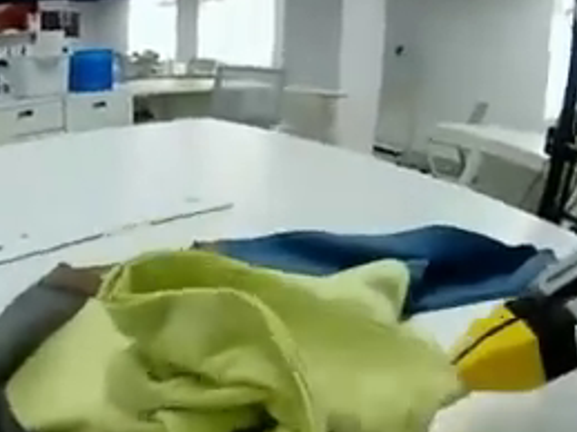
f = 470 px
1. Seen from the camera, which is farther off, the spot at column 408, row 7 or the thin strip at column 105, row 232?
The spot at column 408, row 7
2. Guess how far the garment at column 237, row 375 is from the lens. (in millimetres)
162 mm
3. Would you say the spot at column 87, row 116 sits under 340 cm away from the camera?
Yes
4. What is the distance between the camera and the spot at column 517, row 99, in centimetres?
444.1 cm
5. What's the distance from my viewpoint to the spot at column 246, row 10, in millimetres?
5767 mm
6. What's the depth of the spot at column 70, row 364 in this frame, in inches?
8.6 in
